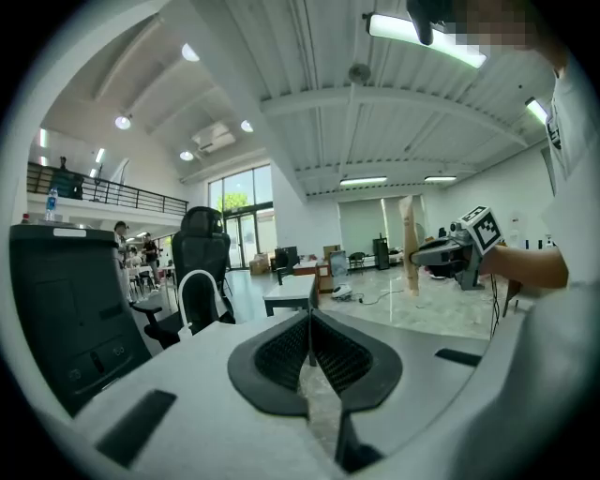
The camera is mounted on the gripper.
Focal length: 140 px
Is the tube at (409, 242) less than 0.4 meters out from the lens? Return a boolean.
true
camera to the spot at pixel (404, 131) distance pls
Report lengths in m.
1.80 meters
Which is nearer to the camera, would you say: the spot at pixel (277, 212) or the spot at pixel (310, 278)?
the spot at pixel (310, 278)
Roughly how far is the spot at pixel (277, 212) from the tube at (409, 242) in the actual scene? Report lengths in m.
5.07 meters
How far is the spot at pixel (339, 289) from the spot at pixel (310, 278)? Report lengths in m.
1.52 meters
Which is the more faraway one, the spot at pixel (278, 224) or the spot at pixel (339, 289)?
the spot at pixel (278, 224)
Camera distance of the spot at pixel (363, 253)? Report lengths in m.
4.79 meters
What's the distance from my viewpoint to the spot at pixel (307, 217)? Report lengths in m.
4.95 meters
